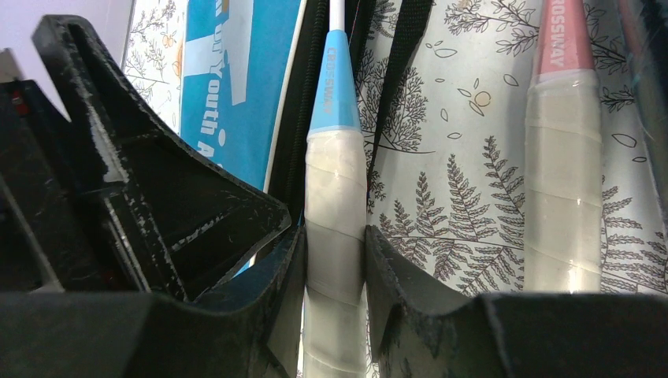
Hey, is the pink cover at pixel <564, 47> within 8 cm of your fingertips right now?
No.
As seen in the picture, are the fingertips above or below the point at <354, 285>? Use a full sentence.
The fingertips appear above the point at <354, 285> in the picture.
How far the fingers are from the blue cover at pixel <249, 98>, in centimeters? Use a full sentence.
The Euclidean distance from the gripper fingertips to the blue cover at pixel <249, 98> is 11.9 cm.
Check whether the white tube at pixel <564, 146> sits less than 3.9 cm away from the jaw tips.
No.
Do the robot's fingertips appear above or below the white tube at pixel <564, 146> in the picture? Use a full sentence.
The robot's fingertips appear below the white tube at pixel <564, 146> in the picture.
